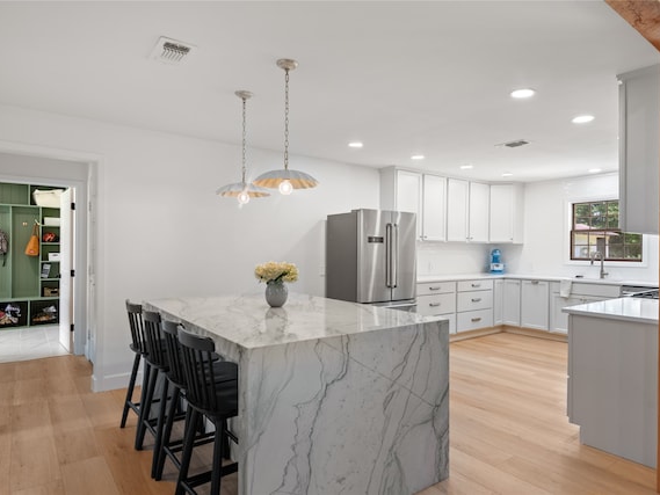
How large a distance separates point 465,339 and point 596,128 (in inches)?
132

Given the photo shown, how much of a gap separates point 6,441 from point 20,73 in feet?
7.88

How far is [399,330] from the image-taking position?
88.6 inches

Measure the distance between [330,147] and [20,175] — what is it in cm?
319

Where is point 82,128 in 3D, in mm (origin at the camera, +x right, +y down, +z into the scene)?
(-2165, -1049, 3914)

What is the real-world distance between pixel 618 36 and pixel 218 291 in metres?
3.91

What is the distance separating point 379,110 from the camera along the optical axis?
139 inches

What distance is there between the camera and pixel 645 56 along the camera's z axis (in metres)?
2.44

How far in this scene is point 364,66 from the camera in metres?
2.69

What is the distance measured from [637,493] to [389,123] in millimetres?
3090

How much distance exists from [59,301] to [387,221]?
17.1ft

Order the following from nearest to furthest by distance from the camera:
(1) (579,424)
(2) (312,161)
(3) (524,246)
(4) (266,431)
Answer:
(4) (266,431) < (1) (579,424) < (2) (312,161) < (3) (524,246)

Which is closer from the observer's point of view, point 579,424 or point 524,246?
point 579,424

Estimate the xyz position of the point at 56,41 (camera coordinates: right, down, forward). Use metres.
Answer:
(-1.50, -1.13, 2.45)

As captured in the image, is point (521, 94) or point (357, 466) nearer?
point (357, 466)

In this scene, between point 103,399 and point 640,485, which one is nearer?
point 640,485

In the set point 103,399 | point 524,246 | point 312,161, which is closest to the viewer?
point 103,399

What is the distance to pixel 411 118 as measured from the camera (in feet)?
12.2

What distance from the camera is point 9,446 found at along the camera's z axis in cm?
284

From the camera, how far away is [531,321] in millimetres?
6137

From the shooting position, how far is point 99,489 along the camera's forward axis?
7.67ft

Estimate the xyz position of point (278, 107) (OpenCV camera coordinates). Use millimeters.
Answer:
(-402, -1115, 3484)

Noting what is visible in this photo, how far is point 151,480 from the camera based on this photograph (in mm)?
2430
